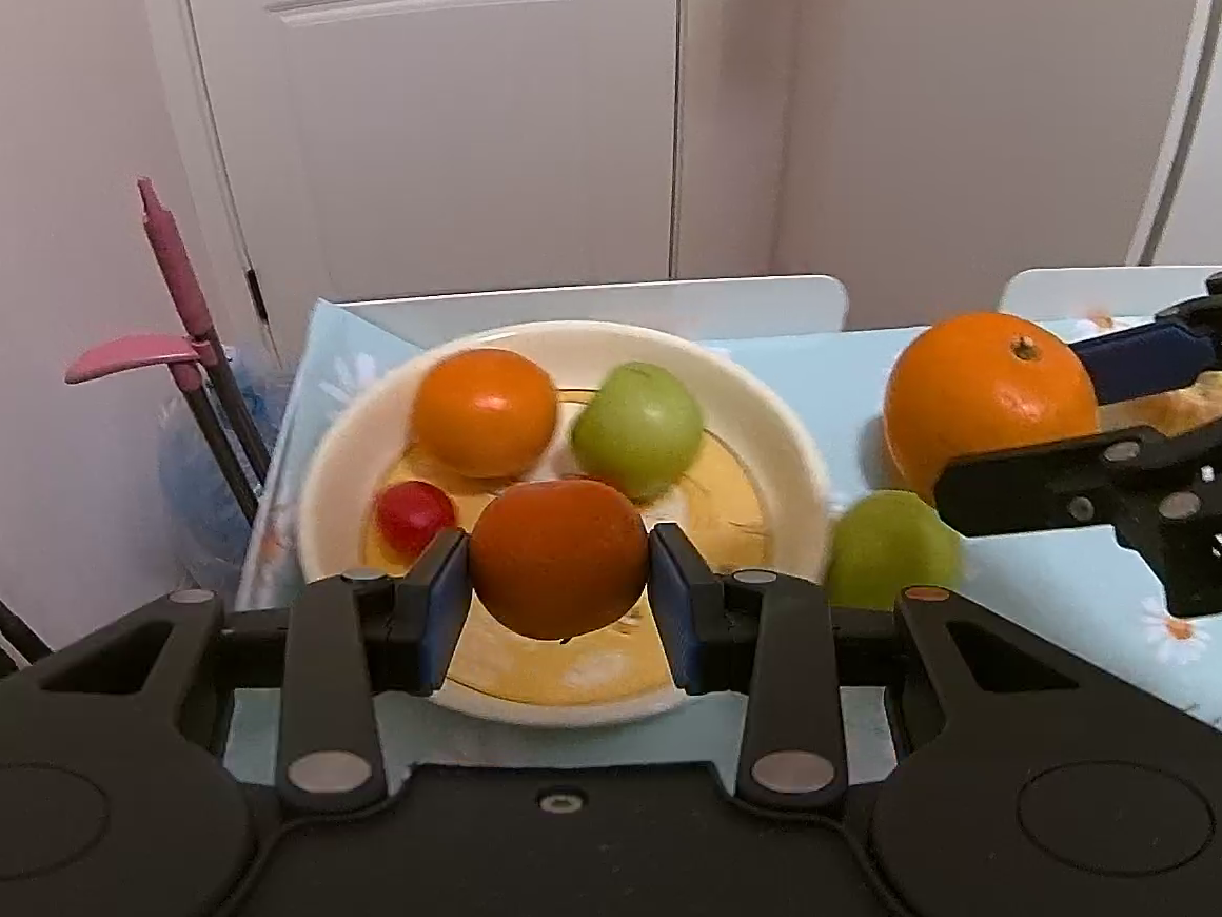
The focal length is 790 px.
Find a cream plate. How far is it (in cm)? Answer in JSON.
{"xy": [361, 437], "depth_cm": 32.1}
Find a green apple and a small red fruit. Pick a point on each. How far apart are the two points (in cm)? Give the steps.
Green apple: pixel (636, 427), depth ≈ 29.3 cm
Small red fruit: pixel (413, 514), depth ≈ 28.5 cm
Offset across the image ≈ 8.9 cm
Depth offset = 29.3 − 28.5 = 0.8 cm
Total distance = √(offset across the image² + depth offset²) = √(8.9² + 0.8²) = 8.9 cm
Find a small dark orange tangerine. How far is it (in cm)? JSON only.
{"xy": [559, 555], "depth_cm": 13.5}
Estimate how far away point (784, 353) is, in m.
0.396
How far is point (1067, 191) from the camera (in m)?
0.548
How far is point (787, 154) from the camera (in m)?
1.264
